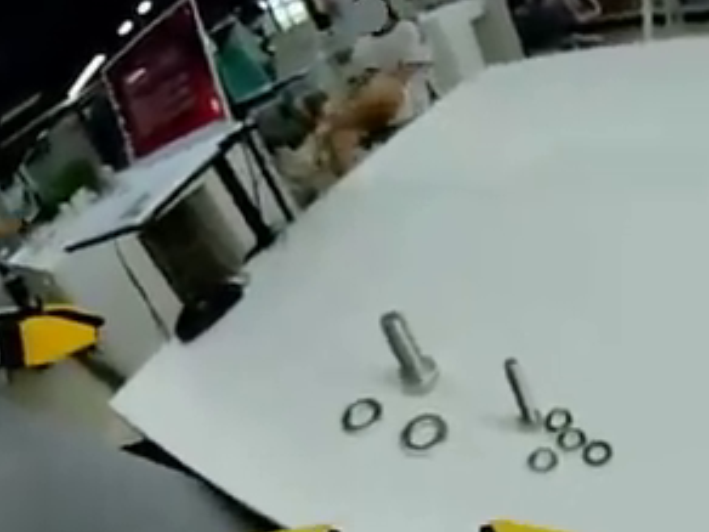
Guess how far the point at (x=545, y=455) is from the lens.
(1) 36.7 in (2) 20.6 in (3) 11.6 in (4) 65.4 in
3
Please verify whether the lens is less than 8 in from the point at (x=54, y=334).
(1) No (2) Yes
1
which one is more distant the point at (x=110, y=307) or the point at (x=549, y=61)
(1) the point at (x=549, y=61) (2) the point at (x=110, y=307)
2
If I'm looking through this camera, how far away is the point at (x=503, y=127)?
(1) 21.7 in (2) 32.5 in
2
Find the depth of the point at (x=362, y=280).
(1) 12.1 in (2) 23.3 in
2
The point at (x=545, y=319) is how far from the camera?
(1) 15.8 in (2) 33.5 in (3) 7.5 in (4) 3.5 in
1
